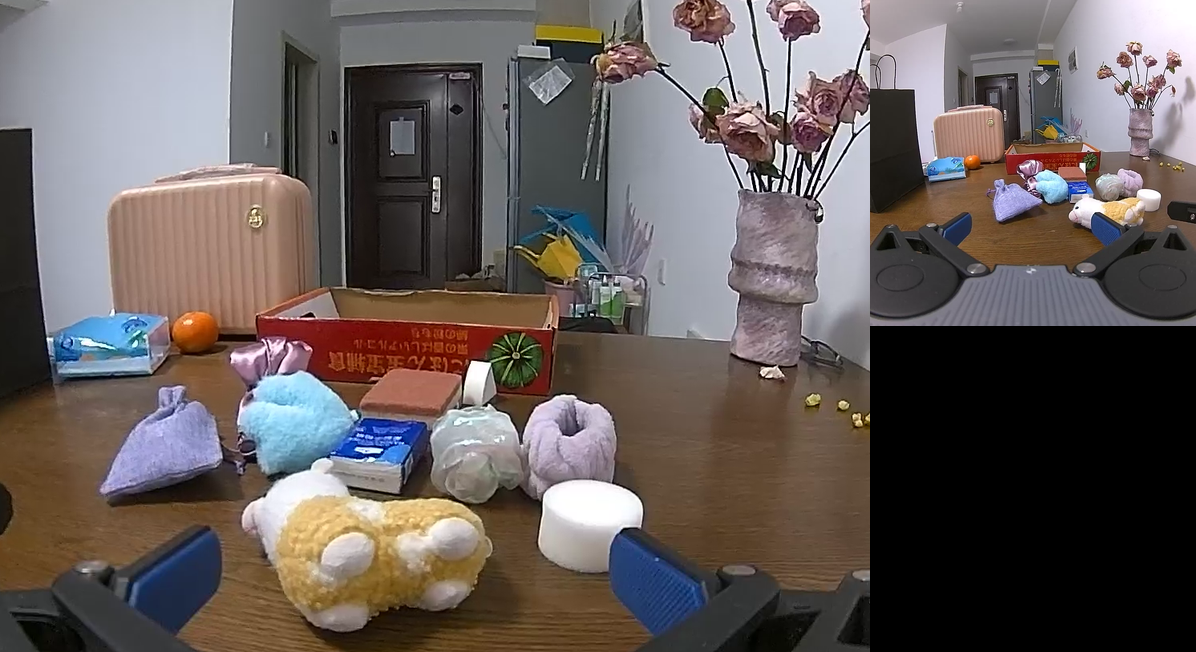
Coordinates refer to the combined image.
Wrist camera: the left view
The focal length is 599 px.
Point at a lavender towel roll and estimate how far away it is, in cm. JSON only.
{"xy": [569, 447], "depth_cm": 36.2}
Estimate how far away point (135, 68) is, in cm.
268.1
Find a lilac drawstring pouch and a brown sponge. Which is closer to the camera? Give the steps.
Lilac drawstring pouch: pixel (165, 450), depth ~ 38.9 cm
Brown sponge: pixel (412, 395), depth ~ 50.9 cm
Depths: 38.9 < 50.9
Closer to the camera: lilac drawstring pouch
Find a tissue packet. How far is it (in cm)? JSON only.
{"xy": [377, 450], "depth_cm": 40.9}
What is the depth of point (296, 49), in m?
3.565
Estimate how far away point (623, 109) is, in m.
2.556
